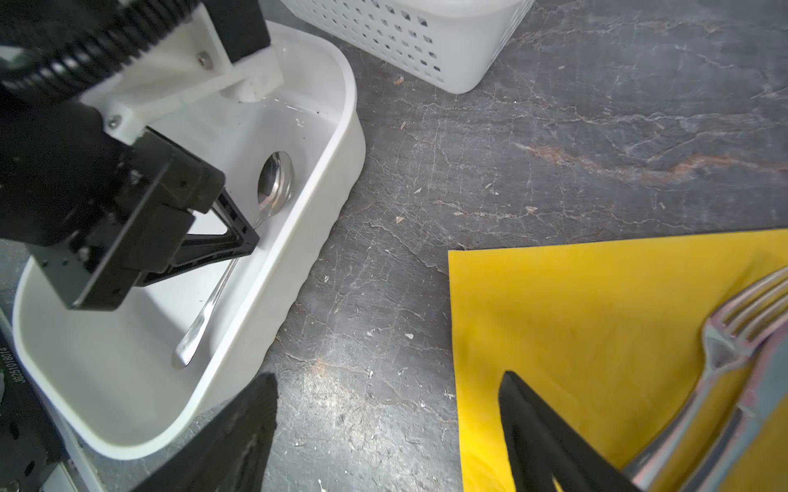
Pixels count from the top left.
wrist cam up-down from the tool axis to the white perforated basket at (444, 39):
up 11cm
the white perforated basket lateral offset from the jaws:
right 3cm
the white perforated basket ahead of fingertips along the approach axis:
11cm
